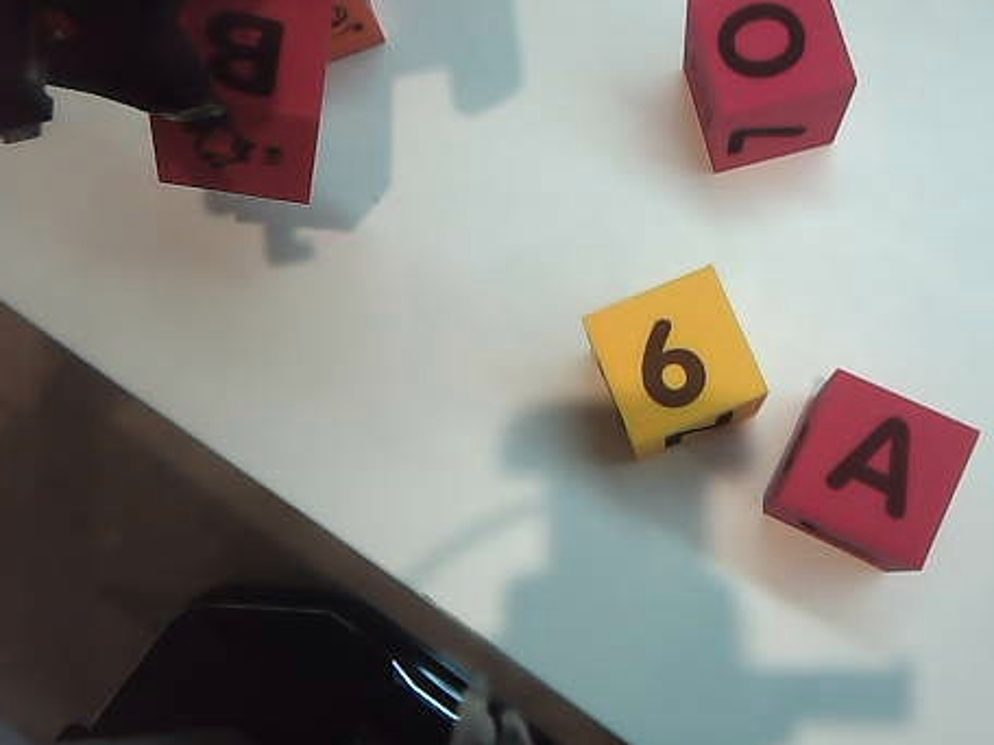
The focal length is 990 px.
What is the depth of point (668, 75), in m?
0.420
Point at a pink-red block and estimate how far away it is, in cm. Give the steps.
Pixel: (873, 465)
Endpoints: (793, 437), (946, 506)
Size in the image = √((946 − 793)² + (506 − 437)²) = 168 px
Real size ≈ 5.3 cm
Distance from the camera = focal length × real size ÷ size in the image = 990 × 5.3 ÷ 168 = 31.2 cm
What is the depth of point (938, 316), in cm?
38.9
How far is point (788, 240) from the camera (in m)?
0.400
